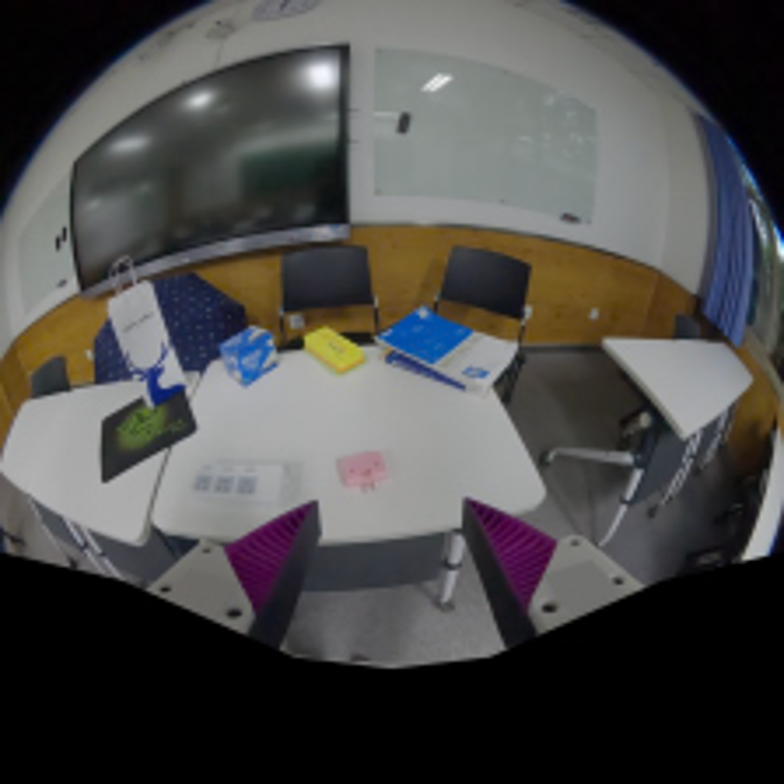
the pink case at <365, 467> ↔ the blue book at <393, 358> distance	33.0 centimetres
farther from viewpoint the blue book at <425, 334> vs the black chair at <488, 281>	The black chair
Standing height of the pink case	2.5 centimetres
